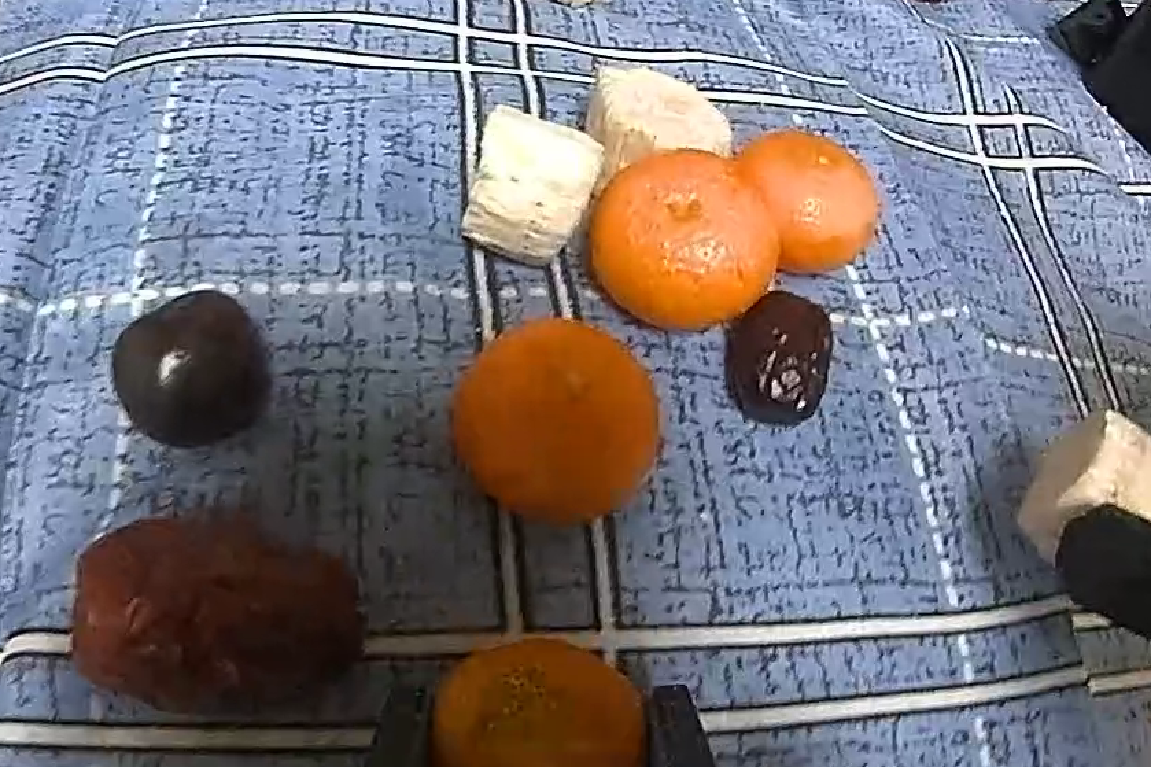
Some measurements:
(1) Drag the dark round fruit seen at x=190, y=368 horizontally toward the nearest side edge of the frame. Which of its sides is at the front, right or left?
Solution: left
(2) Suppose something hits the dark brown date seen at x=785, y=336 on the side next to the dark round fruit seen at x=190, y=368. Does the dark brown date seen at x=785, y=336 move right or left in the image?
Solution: right
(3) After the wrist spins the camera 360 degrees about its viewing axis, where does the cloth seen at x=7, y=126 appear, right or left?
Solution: left
